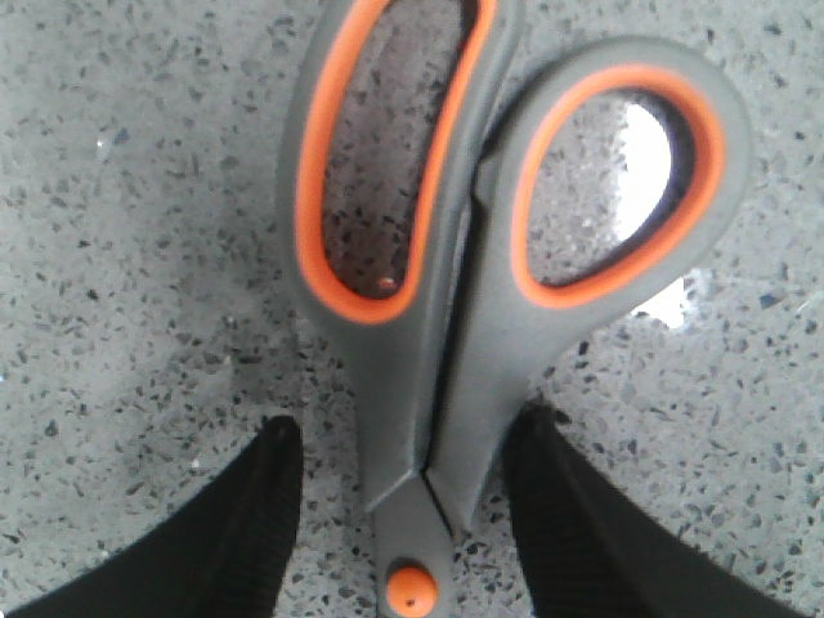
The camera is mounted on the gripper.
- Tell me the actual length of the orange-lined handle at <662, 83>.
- It's 4.5 cm long.
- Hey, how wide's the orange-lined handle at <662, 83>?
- That'd be about 3.1 cm.
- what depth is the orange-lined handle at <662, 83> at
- Roughly 10.9 cm from the viewpoint.
